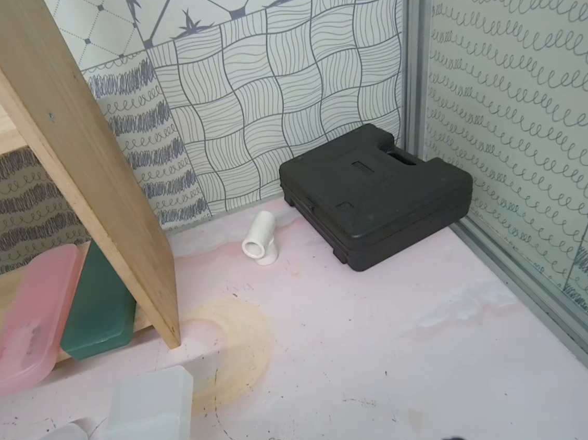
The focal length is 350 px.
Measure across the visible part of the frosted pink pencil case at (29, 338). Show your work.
Actual span ≈ 20.9 cm
Endpoints: (9, 393), (65, 245)
Span in the image = sqrt((65 - 9)^2 + (393 - 245)^2) = 158 px
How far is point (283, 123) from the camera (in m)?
0.602
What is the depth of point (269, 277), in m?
0.501
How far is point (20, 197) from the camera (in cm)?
58.7
